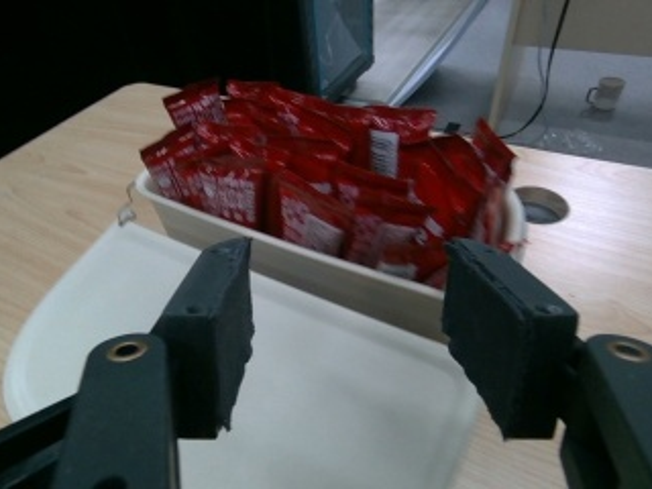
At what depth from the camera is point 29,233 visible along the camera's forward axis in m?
0.395

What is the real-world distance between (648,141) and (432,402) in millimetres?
1782

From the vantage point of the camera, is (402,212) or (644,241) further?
(644,241)

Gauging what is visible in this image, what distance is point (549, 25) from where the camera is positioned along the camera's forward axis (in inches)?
51.59

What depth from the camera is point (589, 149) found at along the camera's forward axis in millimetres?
1510

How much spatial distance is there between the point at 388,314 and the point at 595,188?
0.317 meters

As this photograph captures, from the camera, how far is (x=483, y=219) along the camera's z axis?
0.143 meters

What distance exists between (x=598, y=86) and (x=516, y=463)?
6.080ft

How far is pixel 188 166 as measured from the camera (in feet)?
0.574

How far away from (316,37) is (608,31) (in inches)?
34.45

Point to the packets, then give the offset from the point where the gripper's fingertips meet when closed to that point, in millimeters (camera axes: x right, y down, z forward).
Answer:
[331, 174], offset (-4, -32, 51)

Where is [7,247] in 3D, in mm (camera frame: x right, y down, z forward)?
(-283, 3, 382)

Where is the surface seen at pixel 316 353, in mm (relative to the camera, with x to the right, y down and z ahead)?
(-3, 36, 147)

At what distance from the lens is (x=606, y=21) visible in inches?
48.91

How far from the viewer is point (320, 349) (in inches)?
5.83

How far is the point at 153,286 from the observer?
0.177 meters

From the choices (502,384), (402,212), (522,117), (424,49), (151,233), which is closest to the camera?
(502,384)

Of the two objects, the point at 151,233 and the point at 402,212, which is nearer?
the point at 402,212
